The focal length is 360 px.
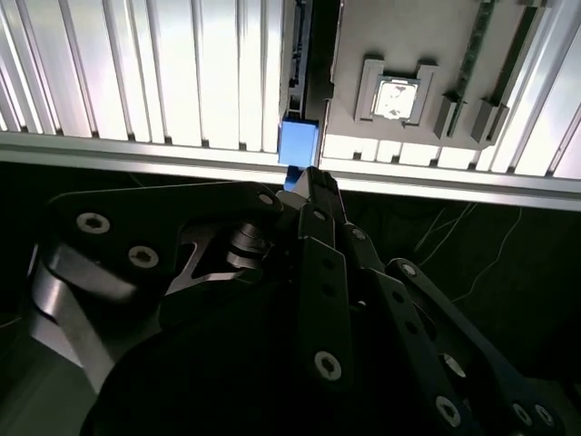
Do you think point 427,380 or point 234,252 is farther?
point 234,252

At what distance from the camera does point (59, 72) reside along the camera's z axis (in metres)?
0.346

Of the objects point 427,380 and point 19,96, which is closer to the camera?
point 427,380

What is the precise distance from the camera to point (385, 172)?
1.251 feet

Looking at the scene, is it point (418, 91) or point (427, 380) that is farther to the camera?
point (418, 91)

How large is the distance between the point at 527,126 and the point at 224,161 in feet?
1.001

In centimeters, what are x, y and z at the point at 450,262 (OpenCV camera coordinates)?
(66.6, 18.9, 147.7)

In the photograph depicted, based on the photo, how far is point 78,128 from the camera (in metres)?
0.377

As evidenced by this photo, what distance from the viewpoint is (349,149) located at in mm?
368

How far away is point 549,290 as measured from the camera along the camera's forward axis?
5.024 feet

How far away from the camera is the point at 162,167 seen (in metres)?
0.393

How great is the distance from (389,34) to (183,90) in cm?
19.6

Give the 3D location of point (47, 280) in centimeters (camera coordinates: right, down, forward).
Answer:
(-5.1, 1.4, 7.6)

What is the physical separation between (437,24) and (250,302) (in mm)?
308

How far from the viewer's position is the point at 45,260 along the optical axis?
0.241 feet

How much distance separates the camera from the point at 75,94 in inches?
14.05

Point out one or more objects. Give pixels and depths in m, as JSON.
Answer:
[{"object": "processor chip", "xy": [397, 99], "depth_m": 0.319}]

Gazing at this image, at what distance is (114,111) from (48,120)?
3.01 inches
